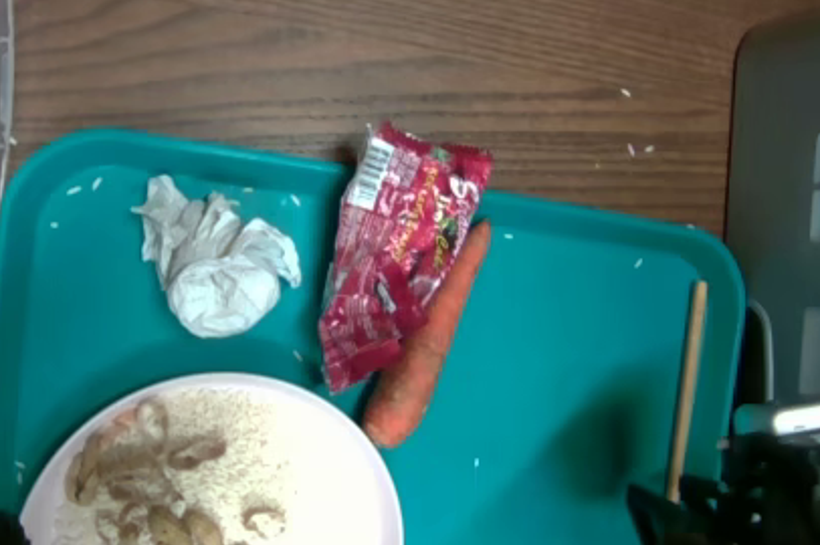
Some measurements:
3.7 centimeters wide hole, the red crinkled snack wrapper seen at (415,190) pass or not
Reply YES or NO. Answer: NO
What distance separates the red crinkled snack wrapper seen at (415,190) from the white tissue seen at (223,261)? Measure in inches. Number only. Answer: 3.9
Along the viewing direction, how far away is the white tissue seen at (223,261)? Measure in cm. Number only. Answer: 29.8
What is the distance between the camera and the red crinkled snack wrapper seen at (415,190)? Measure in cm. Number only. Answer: 31.7
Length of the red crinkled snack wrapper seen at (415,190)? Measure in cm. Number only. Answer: 12.8
